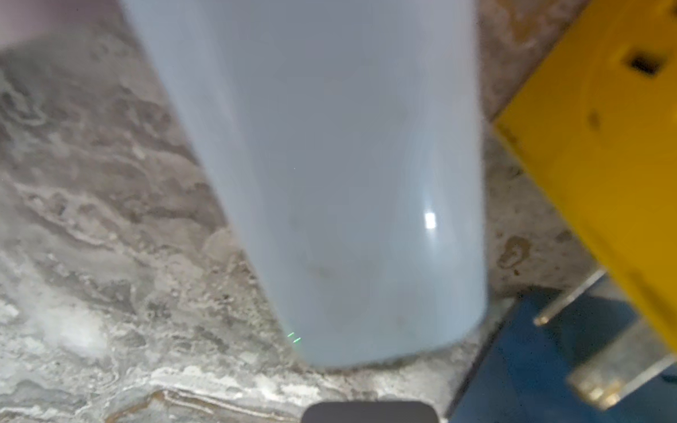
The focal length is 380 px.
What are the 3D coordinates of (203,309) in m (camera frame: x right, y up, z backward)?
(-0.033, -0.023, -0.097)

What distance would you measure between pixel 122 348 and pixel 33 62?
0.220ft

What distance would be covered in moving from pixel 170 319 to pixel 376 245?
0.266 feet

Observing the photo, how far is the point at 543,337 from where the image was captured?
8.1cm

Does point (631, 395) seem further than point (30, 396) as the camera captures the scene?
No

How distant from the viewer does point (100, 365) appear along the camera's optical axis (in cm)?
10.8

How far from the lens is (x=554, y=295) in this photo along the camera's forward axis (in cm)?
8.9

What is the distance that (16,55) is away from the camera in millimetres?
70

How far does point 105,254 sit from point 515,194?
90 mm

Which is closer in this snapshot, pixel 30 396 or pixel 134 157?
pixel 134 157

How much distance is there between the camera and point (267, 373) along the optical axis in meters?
0.11

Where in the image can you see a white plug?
(321, 132)

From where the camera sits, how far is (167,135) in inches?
2.98

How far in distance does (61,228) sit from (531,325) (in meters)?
0.10

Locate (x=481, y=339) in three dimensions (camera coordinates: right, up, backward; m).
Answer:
(0.040, -0.033, -0.102)

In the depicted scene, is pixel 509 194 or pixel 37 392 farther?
pixel 37 392

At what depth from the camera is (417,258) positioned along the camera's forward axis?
0.120 feet

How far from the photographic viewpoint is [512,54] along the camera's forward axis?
0.07 meters
